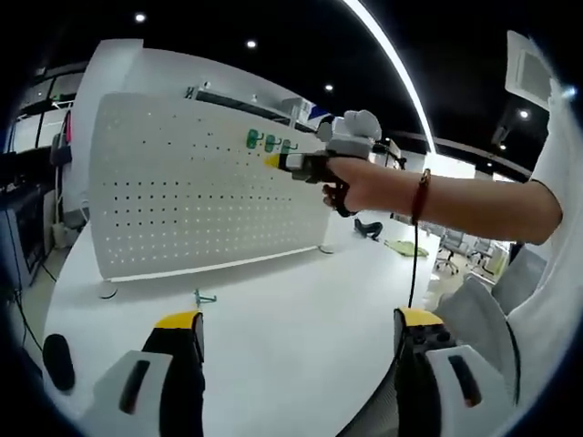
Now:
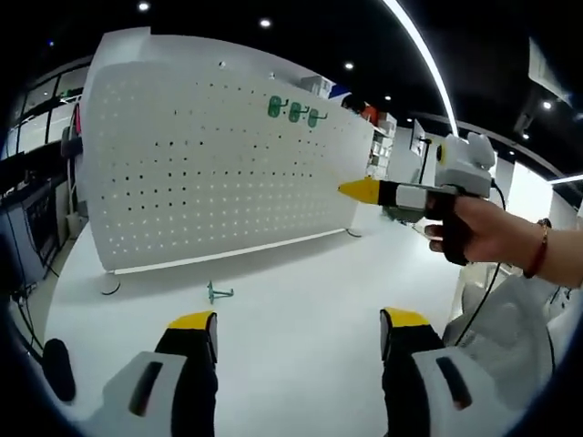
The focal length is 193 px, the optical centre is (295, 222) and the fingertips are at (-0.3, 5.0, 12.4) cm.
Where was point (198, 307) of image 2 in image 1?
[184, 308]
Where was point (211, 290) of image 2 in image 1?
[198, 296]
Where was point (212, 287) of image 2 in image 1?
[198, 293]
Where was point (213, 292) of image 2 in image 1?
[199, 298]
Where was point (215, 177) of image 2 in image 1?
[201, 201]
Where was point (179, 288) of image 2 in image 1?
[171, 294]
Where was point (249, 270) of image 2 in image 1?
[232, 282]
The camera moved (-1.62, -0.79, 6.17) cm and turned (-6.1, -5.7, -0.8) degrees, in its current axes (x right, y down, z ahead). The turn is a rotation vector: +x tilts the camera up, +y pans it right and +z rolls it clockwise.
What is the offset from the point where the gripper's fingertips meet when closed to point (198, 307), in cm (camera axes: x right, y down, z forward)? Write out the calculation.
Same point in image 1: (184, 308)
Lens distortion: too large to triangulate
Depth by eye ≈ 25.1 cm
Right of the camera ≈ -15.1 cm
Down from the camera ≈ 13.1 cm
Offset = (right, down, depth) - fingertips = (-15.1, 13.1, 25.1) - (-0.3, 5.0, 12.4) = (-14.8, 8.1, 12.7) cm
Is that point where the fingertips would close? no
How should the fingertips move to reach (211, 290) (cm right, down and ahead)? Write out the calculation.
Same point in image 1: (198, 296)
Lens distortion: too large to triangulate
Depth by eye ≈ 27.3 cm
Right of the camera ≈ -13.3 cm
Down from the camera ≈ 10.8 cm
Offset = (right, down, depth) - fingertips = (-13.3, 10.8, 27.3) - (-0.3, 5.0, 12.4) = (-13.0, 5.8, 14.9) cm
Is that point where the fingertips would close? no
